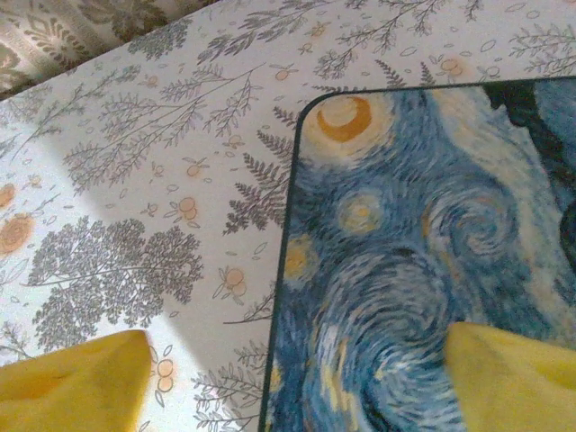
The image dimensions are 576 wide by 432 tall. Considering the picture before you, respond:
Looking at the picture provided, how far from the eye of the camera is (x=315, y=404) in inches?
3.86

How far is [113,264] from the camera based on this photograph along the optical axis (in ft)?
0.73

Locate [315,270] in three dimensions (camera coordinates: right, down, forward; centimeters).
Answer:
(0.8, 1.7, 11.1)

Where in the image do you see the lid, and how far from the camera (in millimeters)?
[423, 234], 106 millimeters

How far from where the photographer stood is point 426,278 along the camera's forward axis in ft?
0.33

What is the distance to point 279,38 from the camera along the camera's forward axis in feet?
0.83

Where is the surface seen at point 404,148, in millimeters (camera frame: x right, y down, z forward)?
(38, -23, 117)

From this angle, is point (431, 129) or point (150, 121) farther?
point (150, 121)

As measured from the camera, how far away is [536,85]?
0.11m

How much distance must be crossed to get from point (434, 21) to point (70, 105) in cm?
28.6

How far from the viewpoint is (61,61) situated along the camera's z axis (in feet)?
1.03

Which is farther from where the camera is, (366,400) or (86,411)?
(366,400)

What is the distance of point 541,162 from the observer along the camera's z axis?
104 millimetres

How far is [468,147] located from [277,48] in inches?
7.22

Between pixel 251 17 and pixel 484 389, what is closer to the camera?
pixel 484 389

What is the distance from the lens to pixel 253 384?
0.18 m

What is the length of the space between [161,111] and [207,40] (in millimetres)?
69
